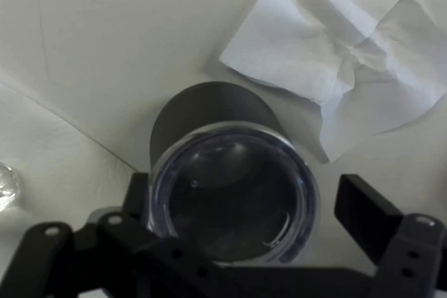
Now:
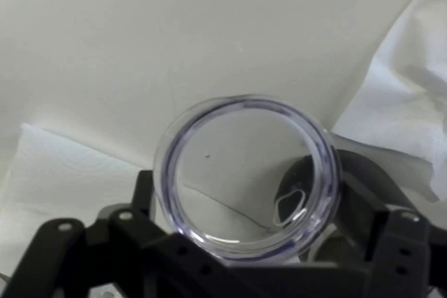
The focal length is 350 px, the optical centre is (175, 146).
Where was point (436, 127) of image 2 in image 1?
[331, 71]
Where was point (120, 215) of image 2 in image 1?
on the gripper
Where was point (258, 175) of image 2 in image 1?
[138, 108]
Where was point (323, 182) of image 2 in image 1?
moved
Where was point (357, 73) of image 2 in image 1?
out of view
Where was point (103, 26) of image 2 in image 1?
out of view
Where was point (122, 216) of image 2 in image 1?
on the gripper
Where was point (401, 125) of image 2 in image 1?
[296, 64]
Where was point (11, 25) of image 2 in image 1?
out of view
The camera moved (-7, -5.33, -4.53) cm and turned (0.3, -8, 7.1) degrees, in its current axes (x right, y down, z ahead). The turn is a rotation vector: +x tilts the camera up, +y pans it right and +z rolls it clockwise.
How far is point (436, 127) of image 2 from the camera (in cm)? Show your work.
Same point in image 1: (331, 71)
Lens distortion: small
With the camera's turn undone = (331, 71) rotated by (-0.3, 8, -7.1) degrees = (382, 44)
Disparity in y = 44 − 127 = -83 px
Pixels from centre = 44 − 146 = -102 px
Depth = (focal length × move down − pixels from centre × move ahead) / disparity = (350 × (-5.33) − (-102) × (-4.53)) / (-83) = (-1865.5 − 462.06) / (-83) = -2327.56 / (-83) = 28.0 cm
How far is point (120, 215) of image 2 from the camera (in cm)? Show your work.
Same point in image 1: it moves with the camera, so can't triangulate
Depth by eye ≈ 11.7 cm
